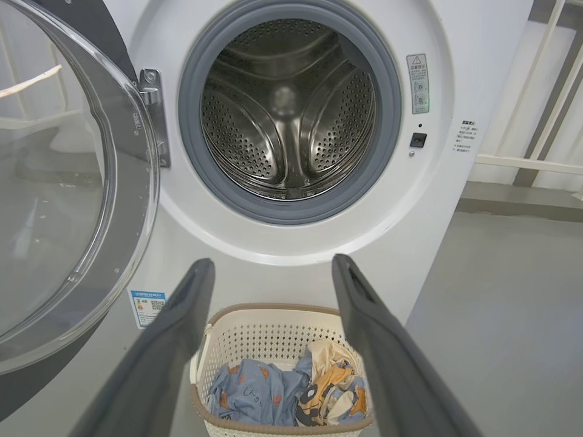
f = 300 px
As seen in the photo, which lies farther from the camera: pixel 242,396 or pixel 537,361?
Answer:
In terms of distance to the camera, between pixel 242,396 and pixel 537,361 the larger belongs to pixel 537,361.
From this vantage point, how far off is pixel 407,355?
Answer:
The range from the camera to pixel 407,355 is 0.072m.
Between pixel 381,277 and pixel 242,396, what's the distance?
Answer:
The distance of pixel 381,277 from pixel 242,396 is about 0.308m.
